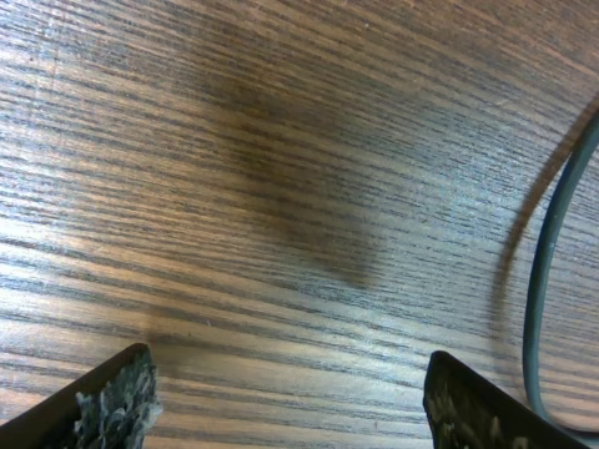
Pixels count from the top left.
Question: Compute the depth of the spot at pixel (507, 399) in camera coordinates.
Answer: 7.0cm

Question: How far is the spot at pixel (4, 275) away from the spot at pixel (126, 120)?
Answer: 4.2cm

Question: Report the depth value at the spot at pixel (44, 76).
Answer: 7.1cm

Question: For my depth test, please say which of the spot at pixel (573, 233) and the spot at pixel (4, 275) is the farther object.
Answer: The spot at pixel (573, 233)

